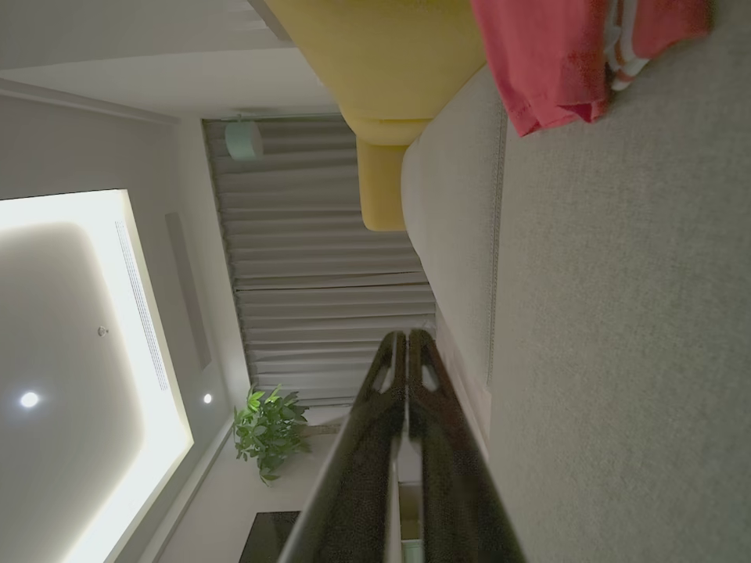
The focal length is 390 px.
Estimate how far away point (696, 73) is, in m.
0.13
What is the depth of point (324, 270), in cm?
384.7
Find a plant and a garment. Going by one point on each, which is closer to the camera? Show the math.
Plant: at (268, 423), depth ≈ 337.5 cm
Garment: at (561, 84), depth ≈ 15.0 cm
Compare the depths: 15.0 < 337.5
Closer: garment
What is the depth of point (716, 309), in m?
0.13
